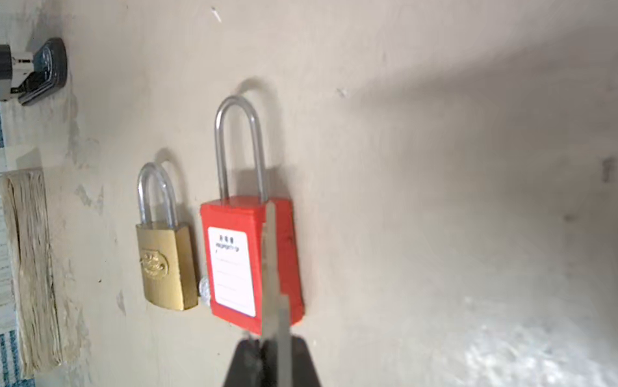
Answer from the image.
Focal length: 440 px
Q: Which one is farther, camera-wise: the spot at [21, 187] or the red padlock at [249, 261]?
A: The spot at [21, 187].
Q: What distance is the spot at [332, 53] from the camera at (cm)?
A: 15 cm.
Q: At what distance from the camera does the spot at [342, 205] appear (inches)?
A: 6 in.
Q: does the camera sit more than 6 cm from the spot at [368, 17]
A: Yes.
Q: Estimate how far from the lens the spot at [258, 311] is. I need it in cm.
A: 17 cm.
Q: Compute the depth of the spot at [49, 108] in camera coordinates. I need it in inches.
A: 16 in.
